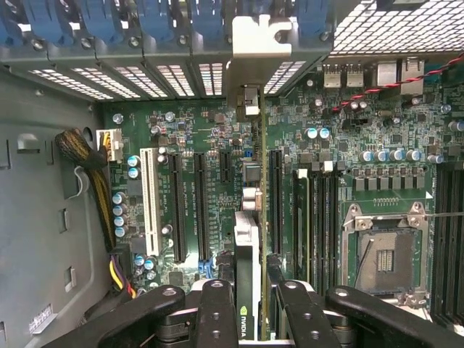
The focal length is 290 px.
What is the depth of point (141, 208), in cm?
23.6
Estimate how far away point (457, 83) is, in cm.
22.3
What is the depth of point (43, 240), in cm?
15.7
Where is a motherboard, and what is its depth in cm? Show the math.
Pixel: (351, 177)
Endpoints: (110, 177), (437, 191)
Size in pixels = √((437 - 110)² + (191 - 177)²) = 327 px
Real size ≈ 27.7 cm
Distance = focal length × real size / size in pixels = 290 × 27.7 / 327 = 24.6 cm
